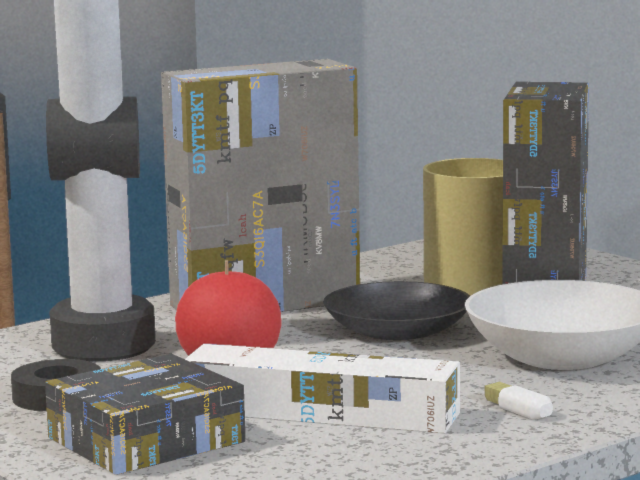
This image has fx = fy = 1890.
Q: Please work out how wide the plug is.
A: 0.02 meters
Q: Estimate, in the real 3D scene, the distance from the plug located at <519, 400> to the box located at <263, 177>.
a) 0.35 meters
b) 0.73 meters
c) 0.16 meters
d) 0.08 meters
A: a
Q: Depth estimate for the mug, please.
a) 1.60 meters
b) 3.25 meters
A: a
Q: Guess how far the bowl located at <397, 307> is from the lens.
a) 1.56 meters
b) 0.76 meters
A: a
